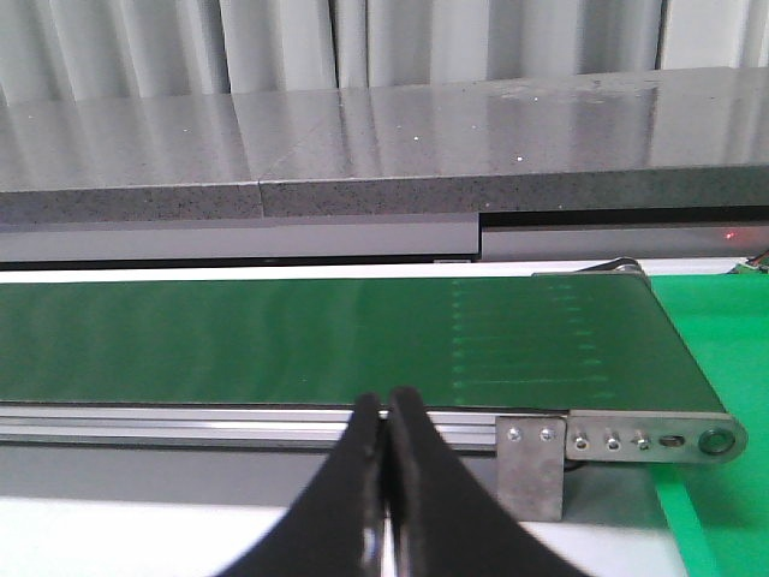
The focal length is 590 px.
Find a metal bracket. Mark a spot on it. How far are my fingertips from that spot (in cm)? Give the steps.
Where the fingertips would meet: at (392, 435), depth ≈ 11.7 cm
Metal bracket: at (530, 441), depth ≈ 28.8 cm
Forward = object depth − fingertip depth = 28.8 − 11.7 = 17.1 cm
Right of the fingertips ≈ 6.8 cm
Down from the fingertips ≈ 4.9 cm
Straight-line distance = √(forward² + right² + down²) = √(17.1² + 6.8² + 4.9²) = 19.0 cm
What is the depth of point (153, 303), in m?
0.422
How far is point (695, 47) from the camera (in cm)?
102.9
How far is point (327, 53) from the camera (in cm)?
112.9
